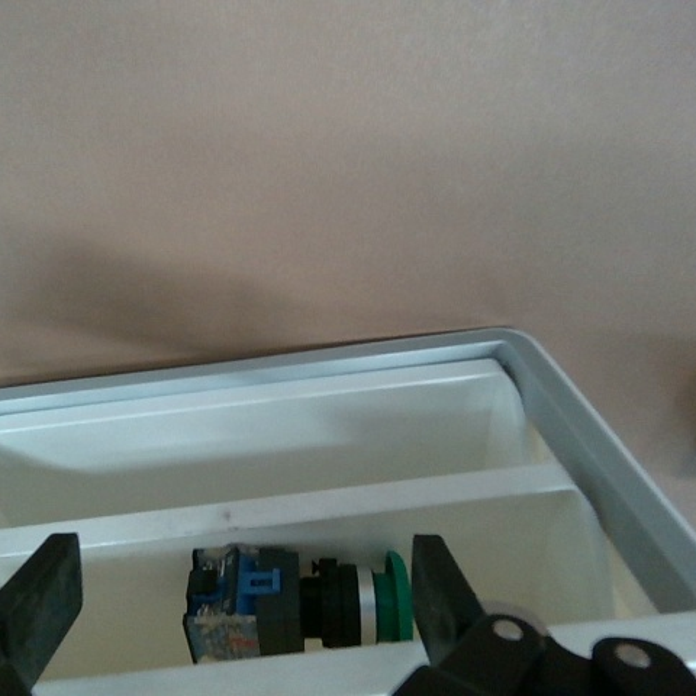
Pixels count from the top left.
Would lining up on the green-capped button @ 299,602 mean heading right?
Yes.
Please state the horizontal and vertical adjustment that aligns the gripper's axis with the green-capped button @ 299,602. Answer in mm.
Right 16 millimeters, down 25 millimeters.
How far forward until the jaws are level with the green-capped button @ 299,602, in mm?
~25 millimeters.
